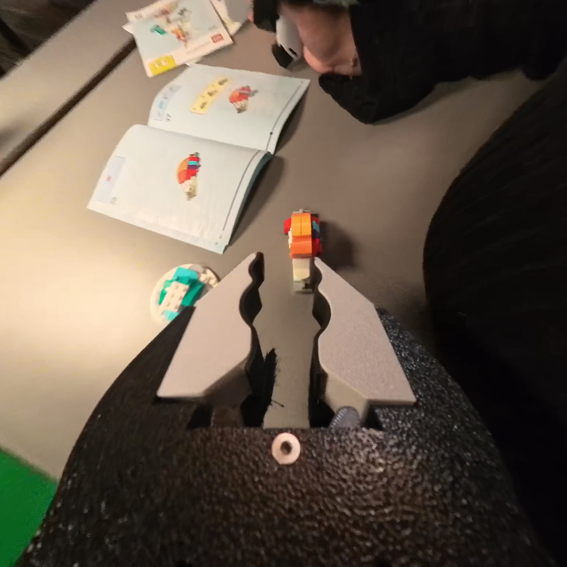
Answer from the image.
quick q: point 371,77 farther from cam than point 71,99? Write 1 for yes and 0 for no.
0
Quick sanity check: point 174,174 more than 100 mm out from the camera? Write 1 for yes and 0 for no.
1
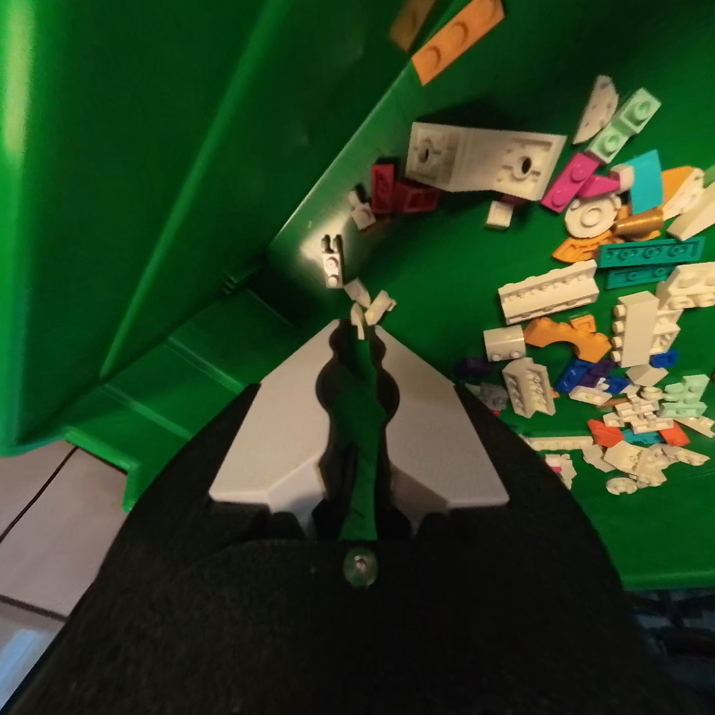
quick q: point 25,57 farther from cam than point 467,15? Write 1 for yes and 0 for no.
0
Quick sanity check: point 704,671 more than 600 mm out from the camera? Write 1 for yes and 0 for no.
1
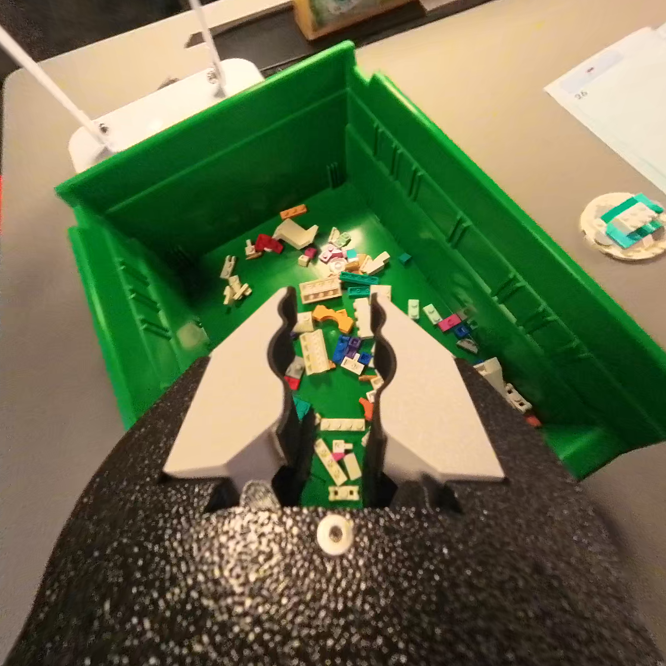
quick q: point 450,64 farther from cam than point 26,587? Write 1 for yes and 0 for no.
1
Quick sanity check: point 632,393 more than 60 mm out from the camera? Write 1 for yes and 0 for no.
1
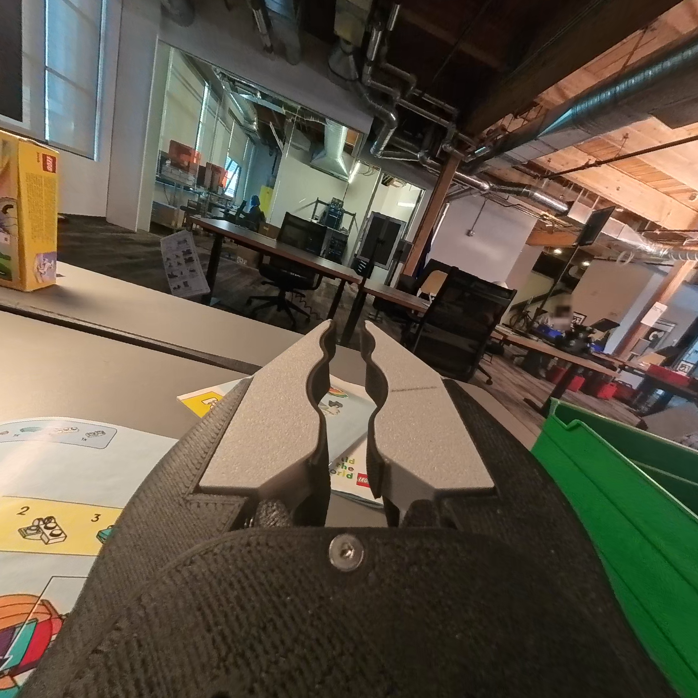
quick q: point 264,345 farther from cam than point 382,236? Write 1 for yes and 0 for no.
0
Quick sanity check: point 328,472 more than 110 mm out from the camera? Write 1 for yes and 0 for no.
1
